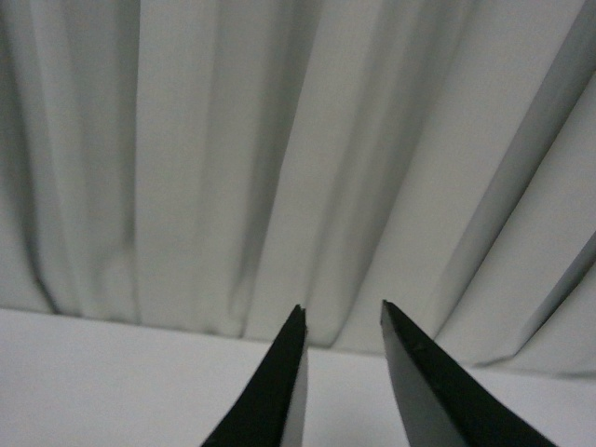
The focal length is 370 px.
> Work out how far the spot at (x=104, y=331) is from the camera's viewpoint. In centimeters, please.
Approximately 50.7 centimeters
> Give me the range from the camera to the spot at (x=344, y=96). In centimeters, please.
Approximately 31.6 centimeters
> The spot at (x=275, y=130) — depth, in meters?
Approximately 0.356 meters
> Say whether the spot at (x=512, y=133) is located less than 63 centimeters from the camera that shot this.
Yes
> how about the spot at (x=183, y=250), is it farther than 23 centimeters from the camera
Yes
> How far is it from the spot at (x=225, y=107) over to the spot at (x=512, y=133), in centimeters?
Approximately 25.8 centimeters
